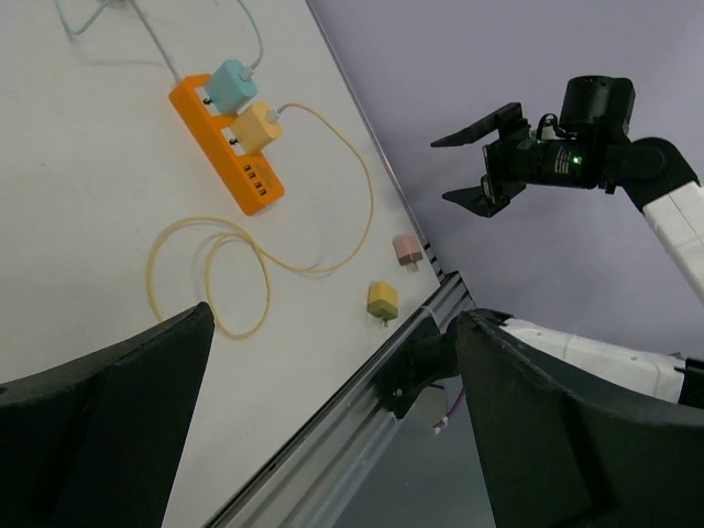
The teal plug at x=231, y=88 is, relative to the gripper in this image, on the left.
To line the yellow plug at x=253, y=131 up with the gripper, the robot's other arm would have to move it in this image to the right.
